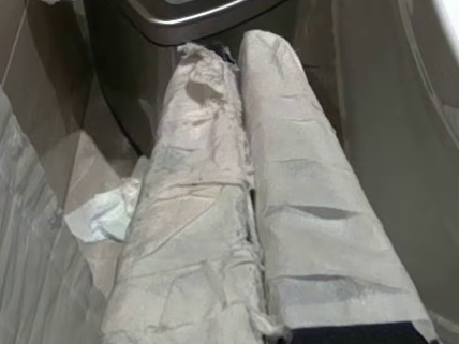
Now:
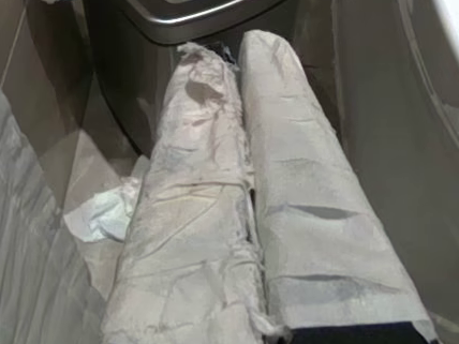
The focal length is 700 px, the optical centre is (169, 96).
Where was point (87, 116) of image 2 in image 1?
[88, 116]
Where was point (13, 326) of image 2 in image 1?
[14, 325]
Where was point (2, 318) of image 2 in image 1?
[3, 318]
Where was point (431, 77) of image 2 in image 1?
[431, 78]
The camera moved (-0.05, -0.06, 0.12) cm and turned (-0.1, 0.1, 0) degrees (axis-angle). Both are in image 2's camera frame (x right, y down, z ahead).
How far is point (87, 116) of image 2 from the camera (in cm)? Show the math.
Same point in image 1: (88, 116)
Lens distortion: small
With the camera's turn undone = (88, 116) rotated by (0.1, -0.1, 0) degrees = (87, 115)
Parallax in y = 115 − 116 = -1 px, too small to triangulate
Estimated depth ≈ 89.9 cm
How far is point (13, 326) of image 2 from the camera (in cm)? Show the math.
Same point in image 1: (14, 325)
Lens distortion: small
With the camera's turn undone = (14, 325) rotated by (0.1, -0.1, 0) degrees = (13, 324)
Parallax in y = 324 − 326 = -2 px, too small to triangulate
Estimated depth ≈ 33.4 cm
